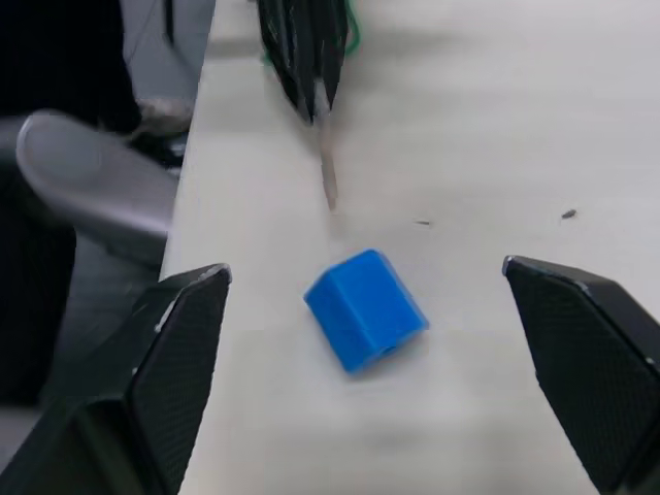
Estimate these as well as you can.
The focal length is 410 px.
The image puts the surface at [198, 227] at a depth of 0.157 meters.
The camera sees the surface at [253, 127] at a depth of 0.182 meters.
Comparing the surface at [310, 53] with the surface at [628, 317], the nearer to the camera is the surface at [628, 317].
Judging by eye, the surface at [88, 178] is 0.339 meters from the camera.
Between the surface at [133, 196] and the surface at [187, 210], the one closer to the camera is the surface at [187, 210].
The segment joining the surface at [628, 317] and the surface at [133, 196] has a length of 0.374 meters.
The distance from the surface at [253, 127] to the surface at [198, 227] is 0.055 meters.
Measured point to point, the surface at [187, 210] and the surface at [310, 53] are 0.077 meters apart.
